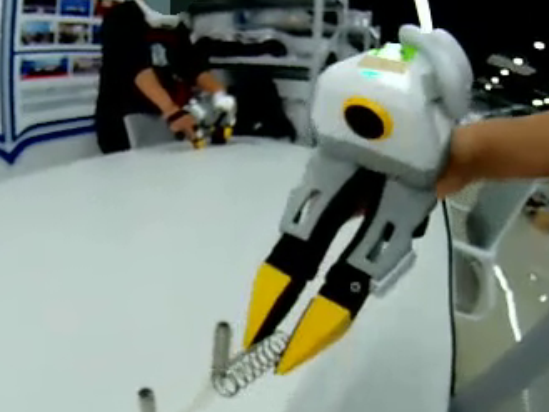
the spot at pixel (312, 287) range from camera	47.7cm
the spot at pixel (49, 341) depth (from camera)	29.6cm
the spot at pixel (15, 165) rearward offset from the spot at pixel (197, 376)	157.1cm
